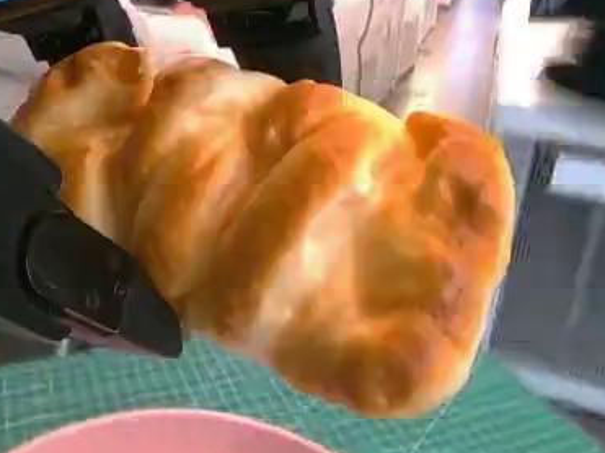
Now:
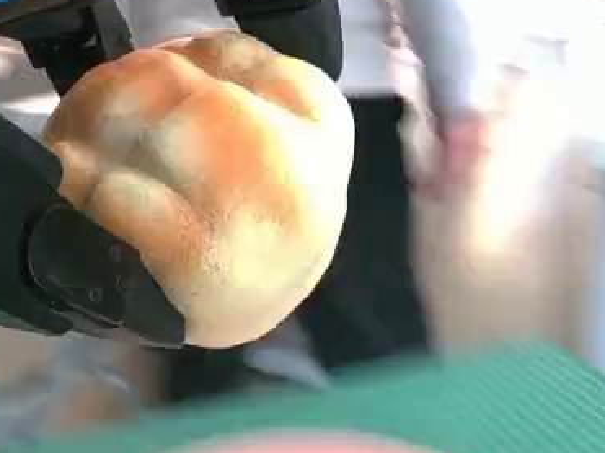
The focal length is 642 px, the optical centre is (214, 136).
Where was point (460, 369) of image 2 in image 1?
hidden
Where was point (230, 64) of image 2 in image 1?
moved
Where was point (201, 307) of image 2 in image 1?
moved
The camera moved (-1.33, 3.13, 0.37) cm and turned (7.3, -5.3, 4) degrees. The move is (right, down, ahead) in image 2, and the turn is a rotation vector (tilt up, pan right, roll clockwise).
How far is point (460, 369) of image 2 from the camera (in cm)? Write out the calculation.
Same point in image 1: hidden, so can't triangulate
Depth ≈ 46.9 cm
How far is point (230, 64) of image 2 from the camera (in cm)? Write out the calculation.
Same point in image 1: it moved, so can't triangulate
Depth ≈ 13.9 cm
